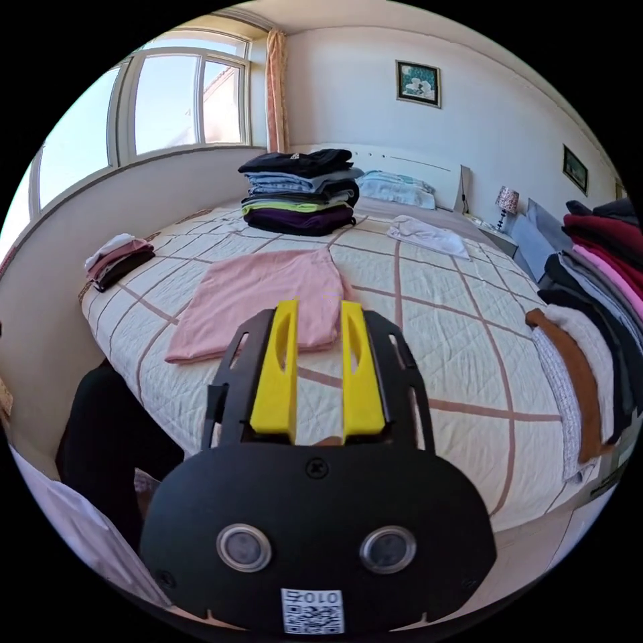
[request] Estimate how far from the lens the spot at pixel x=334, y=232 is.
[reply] about 59.1cm
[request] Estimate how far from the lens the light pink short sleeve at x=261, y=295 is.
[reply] about 32.5cm
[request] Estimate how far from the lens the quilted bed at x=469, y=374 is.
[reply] about 21.0cm
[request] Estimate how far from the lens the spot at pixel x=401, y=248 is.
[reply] about 51.1cm
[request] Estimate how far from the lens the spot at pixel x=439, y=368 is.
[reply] about 22.0cm
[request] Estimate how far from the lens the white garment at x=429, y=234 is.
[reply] about 62.4cm
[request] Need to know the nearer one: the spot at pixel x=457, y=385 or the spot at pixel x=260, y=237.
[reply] the spot at pixel x=457, y=385
